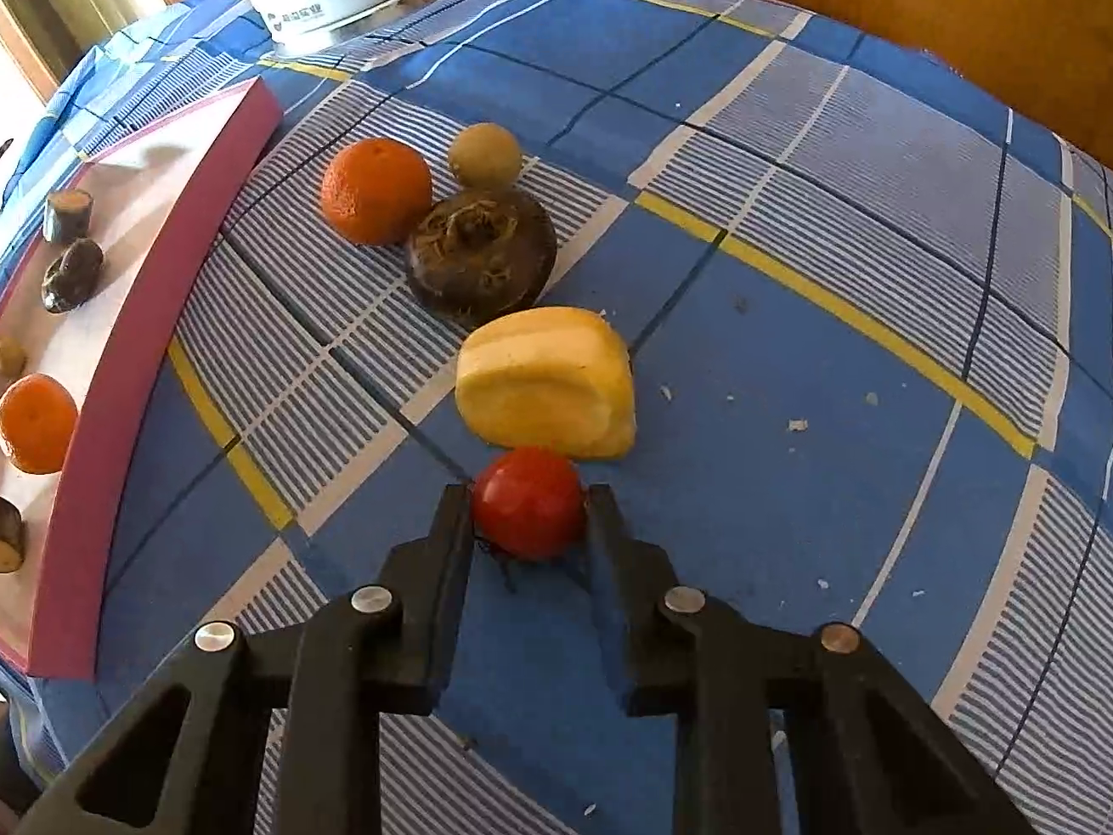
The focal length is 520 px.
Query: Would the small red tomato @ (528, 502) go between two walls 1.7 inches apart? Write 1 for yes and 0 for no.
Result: 1
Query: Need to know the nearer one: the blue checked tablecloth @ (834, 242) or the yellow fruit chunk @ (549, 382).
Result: the yellow fruit chunk
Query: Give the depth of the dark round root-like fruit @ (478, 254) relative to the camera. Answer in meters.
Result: about 0.143 meters
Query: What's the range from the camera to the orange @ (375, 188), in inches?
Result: about 6.2 inches
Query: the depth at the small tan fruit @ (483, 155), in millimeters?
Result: about 172 millimeters
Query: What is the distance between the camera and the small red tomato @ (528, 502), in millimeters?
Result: about 110 millimeters
